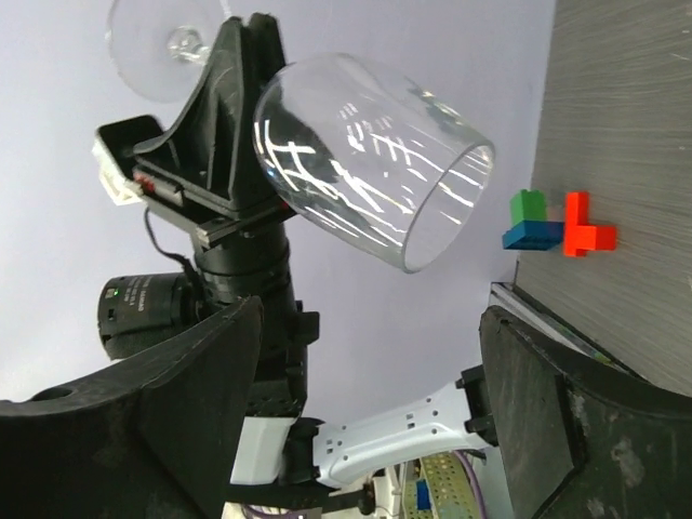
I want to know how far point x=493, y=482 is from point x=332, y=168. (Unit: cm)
76.8 cm

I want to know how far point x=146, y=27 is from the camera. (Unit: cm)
22.9 cm

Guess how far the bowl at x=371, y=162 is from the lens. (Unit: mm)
164 mm

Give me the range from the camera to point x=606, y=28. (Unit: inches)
19.6 in

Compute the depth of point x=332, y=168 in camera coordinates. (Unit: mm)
170 mm

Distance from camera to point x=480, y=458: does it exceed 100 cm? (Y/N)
N

